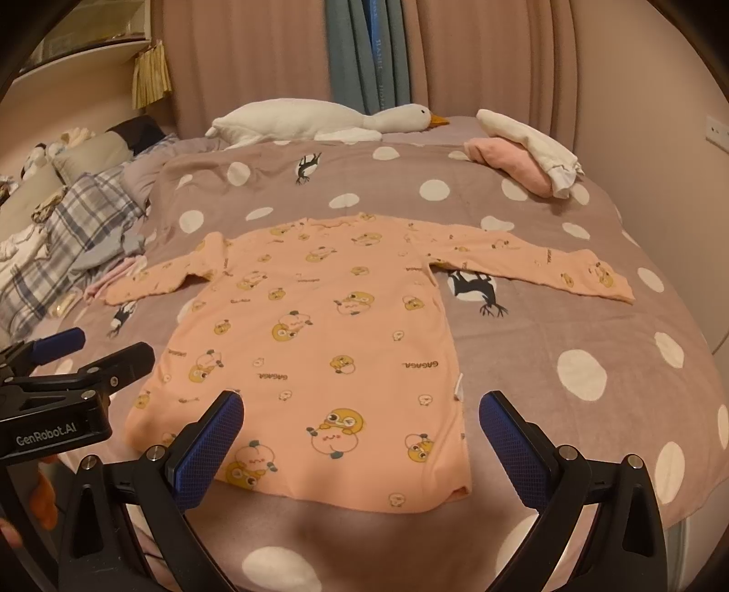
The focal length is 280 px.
lens-to-surface at (x=342, y=303) distance - 324 mm
camera-to-surface at (x=366, y=183) distance - 577 mm
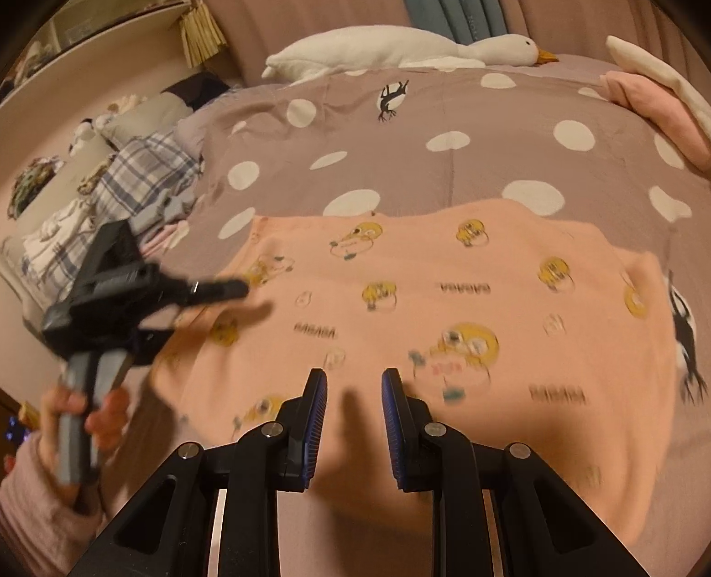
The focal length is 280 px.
lens-to-surface at (x=420, y=459) distance - 68 mm
camera-to-surface at (x=530, y=240) distance - 153 mm
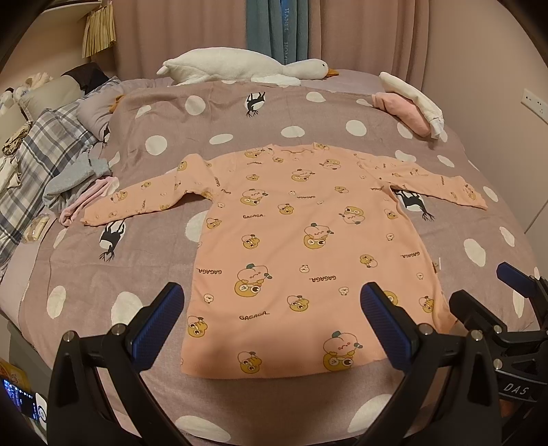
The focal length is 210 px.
lens-to-surface at (x=310, y=402) distance - 149 mm
camera-to-surface at (x=188, y=104) distance - 526 mm
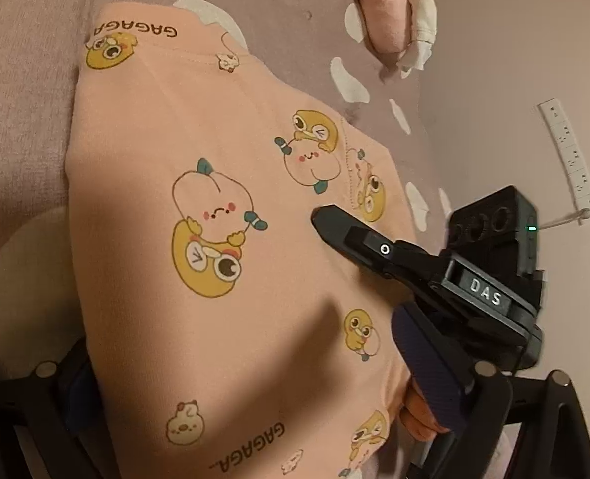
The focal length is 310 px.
lens-to-surface at (x=89, y=165) distance - 74 mm
camera-to-surface at (x=127, y=3) distance - 81 mm
